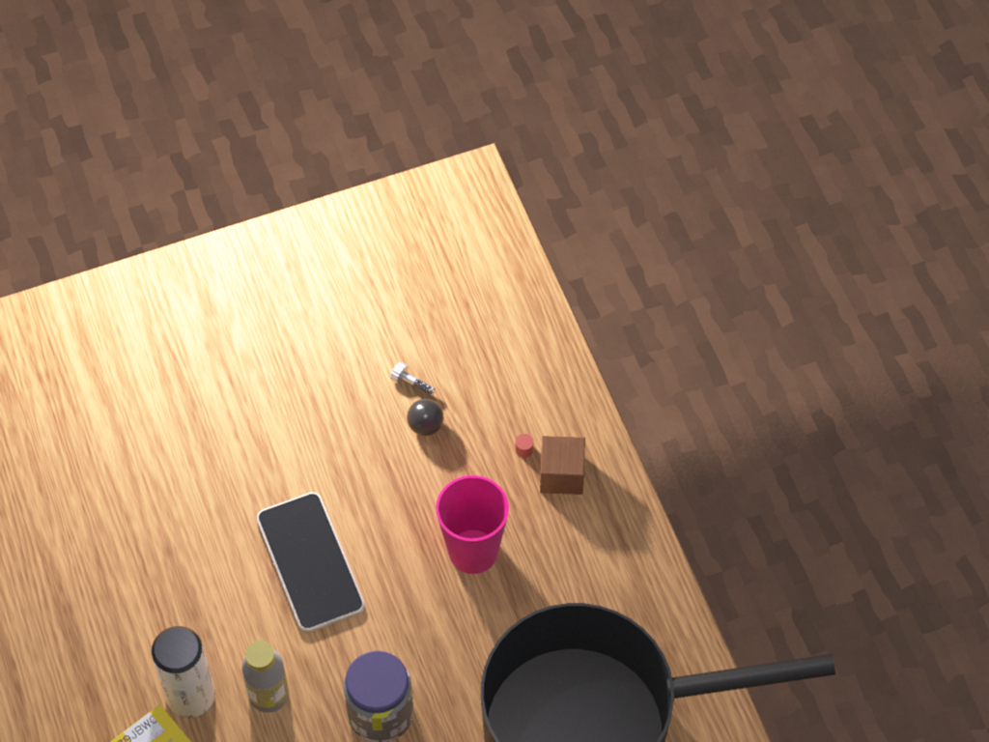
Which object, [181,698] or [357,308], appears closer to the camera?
[181,698]

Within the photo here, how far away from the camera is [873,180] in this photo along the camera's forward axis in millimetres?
3788

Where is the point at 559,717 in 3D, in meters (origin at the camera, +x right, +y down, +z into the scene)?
(0.070, 0.372, 2.530)

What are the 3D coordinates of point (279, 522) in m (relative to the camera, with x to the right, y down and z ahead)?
(-0.241, 0.170, 2.641)

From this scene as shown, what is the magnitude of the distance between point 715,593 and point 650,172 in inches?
29.33

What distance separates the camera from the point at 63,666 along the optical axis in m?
2.564

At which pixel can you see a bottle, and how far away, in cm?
[265, 677], 246.3 cm

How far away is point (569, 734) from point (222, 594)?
416 millimetres

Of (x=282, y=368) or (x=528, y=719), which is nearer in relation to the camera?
(x=528, y=719)

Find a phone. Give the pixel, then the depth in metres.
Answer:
(310, 562), 2.616 metres

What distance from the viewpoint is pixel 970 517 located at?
3.490 metres

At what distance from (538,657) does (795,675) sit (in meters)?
0.301

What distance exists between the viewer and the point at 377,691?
2.445 meters

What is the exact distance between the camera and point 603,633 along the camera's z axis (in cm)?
252.0

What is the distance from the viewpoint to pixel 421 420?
2670 mm

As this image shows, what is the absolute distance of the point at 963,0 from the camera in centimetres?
396.7

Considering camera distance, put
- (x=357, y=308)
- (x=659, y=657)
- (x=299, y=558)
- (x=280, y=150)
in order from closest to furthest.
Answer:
1. (x=659, y=657)
2. (x=299, y=558)
3. (x=357, y=308)
4. (x=280, y=150)

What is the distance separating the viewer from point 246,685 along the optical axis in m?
2.494

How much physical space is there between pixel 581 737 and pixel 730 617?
36.52 inches
